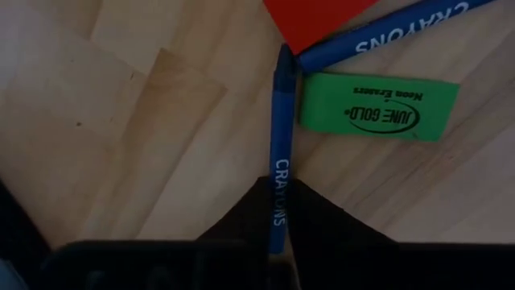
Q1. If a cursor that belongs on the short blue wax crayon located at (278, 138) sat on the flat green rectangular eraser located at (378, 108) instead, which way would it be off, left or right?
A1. Right

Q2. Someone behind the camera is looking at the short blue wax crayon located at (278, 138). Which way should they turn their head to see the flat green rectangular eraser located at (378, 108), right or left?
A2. Right

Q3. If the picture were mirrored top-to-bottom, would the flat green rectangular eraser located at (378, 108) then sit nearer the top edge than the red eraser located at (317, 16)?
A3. Yes

